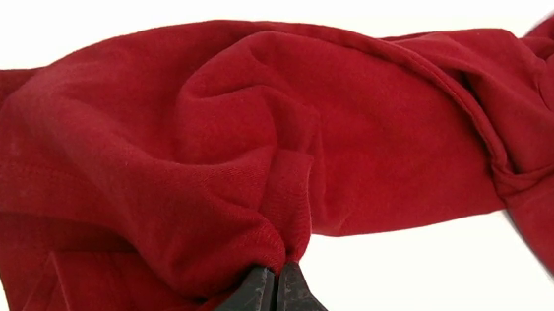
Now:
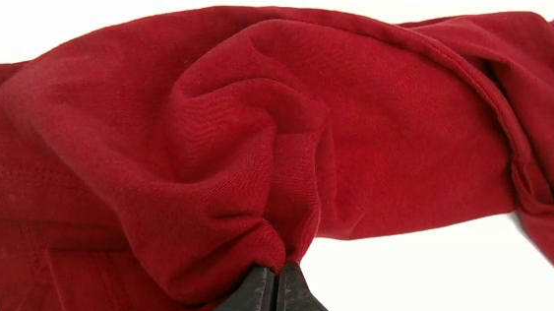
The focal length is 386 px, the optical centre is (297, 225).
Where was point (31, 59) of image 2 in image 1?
[46, 65]
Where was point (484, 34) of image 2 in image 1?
[459, 48]
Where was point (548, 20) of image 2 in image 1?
[518, 36]
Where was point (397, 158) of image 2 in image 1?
[381, 161]
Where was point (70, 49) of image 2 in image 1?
[82, 56]
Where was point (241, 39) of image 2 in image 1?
[239, 49]
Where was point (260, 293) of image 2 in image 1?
on the gripper
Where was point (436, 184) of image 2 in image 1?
[418, 185]
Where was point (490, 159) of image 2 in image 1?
[468, 163]
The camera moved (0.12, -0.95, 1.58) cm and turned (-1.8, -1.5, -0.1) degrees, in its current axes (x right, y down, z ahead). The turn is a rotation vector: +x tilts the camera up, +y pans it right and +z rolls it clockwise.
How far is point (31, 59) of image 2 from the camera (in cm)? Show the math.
In image 1: (46, 65)
Lens distortion: small
Without the rotation = (46, 65) rotated by (1.8, 1.5, 0.1) degrees = (57, 53)
Parallax in x = 57 - 31 = 26 px
Pixels from centre = 57 - 297 = -240 px
Depth = (focal length · move right - pixels from centre · move ahead) / parallax = (386 · 0.12 - (-240) · 1.58) / 26 = (46.32 - (-379.2)) / 26 = 425.52 / 26 = 16.4 cm
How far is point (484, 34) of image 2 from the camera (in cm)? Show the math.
In image 1: (459, 48)
Lens distortion: small
Without the rotation = (459, 48) rotated by (1.8, 1.5, 0.1) degrees = (474, 31)
Parallax in x = 474 - 484 = -10 px
Pixels from centre = 474 - 297 = 177 px
Depth = (focal length · move right - pixels from centre · move ahead) / parallax = (386 · 0.12 - 177 · 1.58) / (-10) = (46.32 - 279.66) / (-10) = -233.34 / (-10) = 23.3 cm
